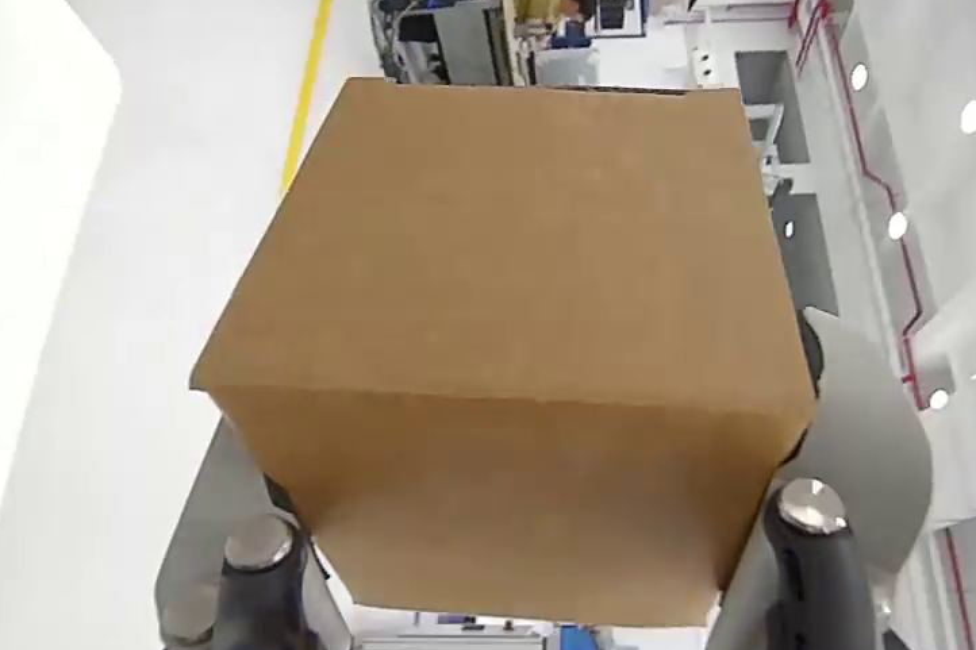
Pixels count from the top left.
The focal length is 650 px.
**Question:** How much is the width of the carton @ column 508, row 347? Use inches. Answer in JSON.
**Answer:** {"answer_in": 3}

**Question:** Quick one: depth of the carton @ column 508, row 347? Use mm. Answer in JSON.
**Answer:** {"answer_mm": 84}

